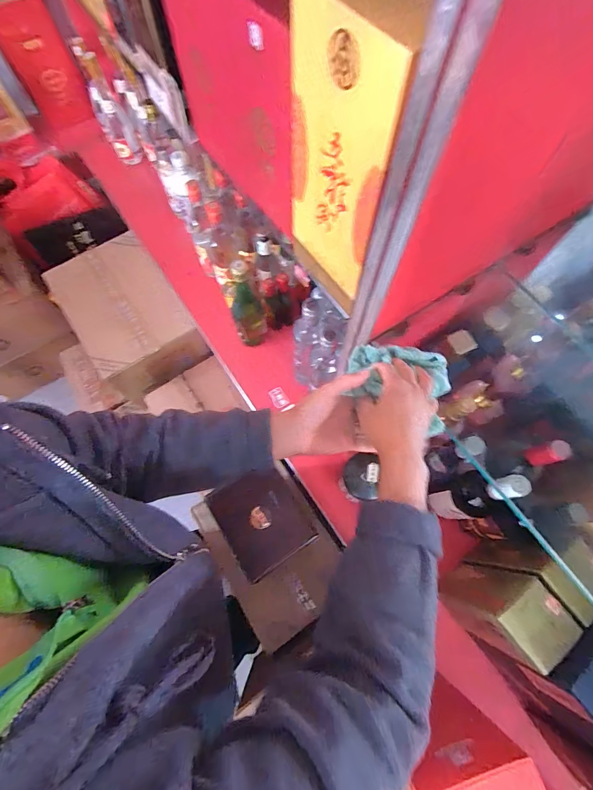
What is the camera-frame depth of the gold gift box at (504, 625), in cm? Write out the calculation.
Opposite edges: (446, 573), (573, 646)
Actual size parallel to the image plane ≈ 23.6 cm
Size in the image = √((573 − 446)² + (646 − 573)²) = 146 px
Focal length ≈ 360 px
Distance = focal length × actual size / size in the image = 360 × 23.6 / 146 = 58.2 cm
